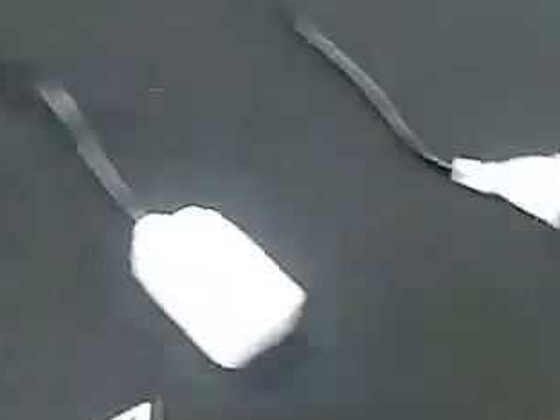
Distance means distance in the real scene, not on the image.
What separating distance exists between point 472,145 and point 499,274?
0.062m

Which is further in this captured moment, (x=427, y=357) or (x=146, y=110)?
(x=146, y=110)

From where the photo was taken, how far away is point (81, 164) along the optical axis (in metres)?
0.296

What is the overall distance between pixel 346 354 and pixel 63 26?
0.177 metres

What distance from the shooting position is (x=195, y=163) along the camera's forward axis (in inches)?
12.12

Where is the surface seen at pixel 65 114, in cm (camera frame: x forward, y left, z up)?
(30.8, 8.1, 3.6)

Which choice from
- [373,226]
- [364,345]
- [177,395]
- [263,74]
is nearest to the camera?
[177,395]

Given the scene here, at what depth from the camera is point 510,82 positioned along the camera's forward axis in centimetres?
37.2

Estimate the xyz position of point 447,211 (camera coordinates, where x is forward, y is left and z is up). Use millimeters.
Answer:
(320, -63, -1)

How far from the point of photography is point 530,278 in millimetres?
309

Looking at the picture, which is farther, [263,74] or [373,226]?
[263,74]

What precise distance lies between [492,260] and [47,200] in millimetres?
163

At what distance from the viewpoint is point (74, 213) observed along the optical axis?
0.282 metres

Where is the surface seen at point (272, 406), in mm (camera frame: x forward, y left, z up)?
(255, 2, -62)

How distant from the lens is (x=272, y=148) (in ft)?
1.050

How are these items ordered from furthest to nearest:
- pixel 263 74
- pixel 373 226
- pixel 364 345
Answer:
1. pixel 263 74
2. pixel 373 226
3. pixel 364 345

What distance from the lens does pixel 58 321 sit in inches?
10.08

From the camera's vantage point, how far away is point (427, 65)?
1.207ft

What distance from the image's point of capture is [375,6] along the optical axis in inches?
15.15

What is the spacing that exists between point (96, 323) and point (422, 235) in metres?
0.126

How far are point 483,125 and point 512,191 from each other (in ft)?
0.130

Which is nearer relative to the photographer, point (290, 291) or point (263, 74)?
point (290, 291)

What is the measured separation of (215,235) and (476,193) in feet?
0.378
